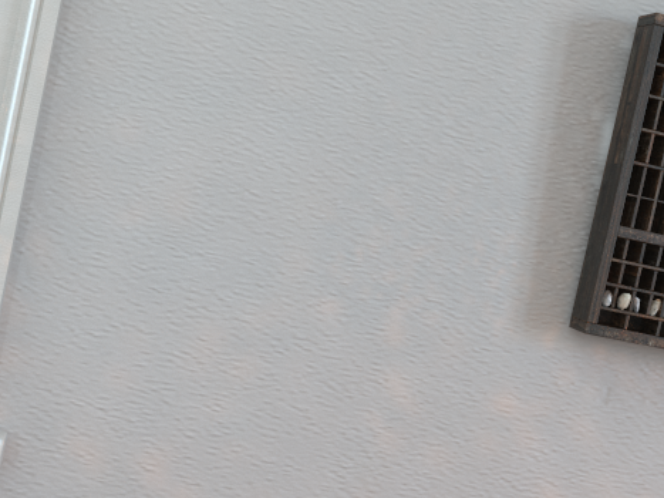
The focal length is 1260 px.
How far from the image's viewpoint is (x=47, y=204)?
1.52 meters

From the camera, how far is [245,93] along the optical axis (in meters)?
1.56

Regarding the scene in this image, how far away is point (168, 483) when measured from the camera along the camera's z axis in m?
1.56

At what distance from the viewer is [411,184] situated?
160 cm

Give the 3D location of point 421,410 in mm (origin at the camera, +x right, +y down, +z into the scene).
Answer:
(116, 208, 1618)

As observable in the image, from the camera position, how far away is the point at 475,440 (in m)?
1.63

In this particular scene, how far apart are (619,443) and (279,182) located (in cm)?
57

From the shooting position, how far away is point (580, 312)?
5.30 ft

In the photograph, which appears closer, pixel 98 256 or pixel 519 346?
pixel 98 256

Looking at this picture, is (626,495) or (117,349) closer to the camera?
(117,349)

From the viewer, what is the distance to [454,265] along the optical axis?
5.31 feet

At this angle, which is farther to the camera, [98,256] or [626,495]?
[626,495]

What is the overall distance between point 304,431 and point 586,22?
25.3 inches

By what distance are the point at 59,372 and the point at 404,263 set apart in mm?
447

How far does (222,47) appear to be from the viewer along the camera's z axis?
61.2 inches

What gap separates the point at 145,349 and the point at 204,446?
5.6 inches

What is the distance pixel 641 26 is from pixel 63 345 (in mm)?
829

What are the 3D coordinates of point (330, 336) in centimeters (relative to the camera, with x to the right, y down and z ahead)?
(0, 11, 159)

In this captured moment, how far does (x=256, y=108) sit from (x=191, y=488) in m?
0.48

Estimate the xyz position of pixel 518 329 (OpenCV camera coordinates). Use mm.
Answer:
(243, 105, 1636)

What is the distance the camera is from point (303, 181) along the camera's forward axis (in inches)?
62.1
